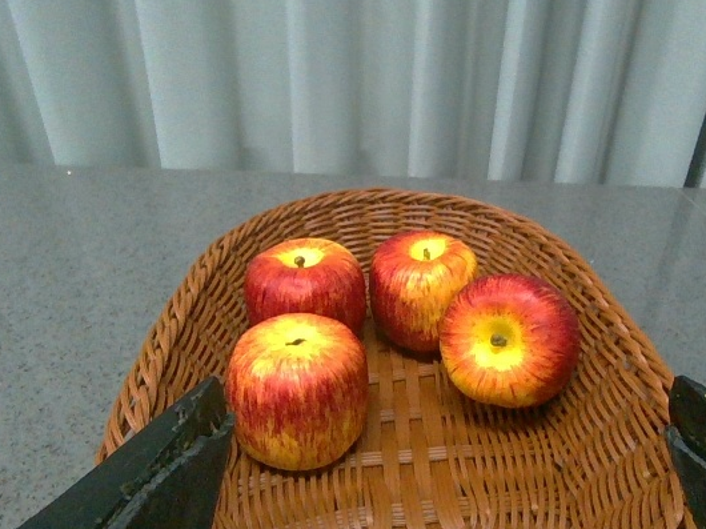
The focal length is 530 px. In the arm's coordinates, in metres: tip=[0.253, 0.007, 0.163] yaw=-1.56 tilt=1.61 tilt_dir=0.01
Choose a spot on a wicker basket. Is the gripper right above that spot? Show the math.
Wicker basket: pixel (604, 333)
Where the gripper would land: below the image
Gap right in the image ≈ 0.109 m
Gap up in the image ≈ 0.155 m
Image right, in the arm's axes = (cos(yaw), sin(yaw)) = (cos(-1.56), sin(-1.56)) = (0.011, -1.000)
Image up, in the arm's axes = (-sin(yaw), cos(yaw)) = (1.000, 0.011)
Move = gap right × image right + gap up × image up = 0.109 × (0.011, -1.000) + 0.155 × (1.000, 0.011) = (0.156, -0.107) m
Goal = tip + move = (0.253, 0.007) + (0.156, -0.107) = (0.409, -0.100) m
Length of the move = √(0.156² + (-0.107)²) = 0.189 m
Lined up (within 0.02 m)? 0.189 ≥ 0.02, so no
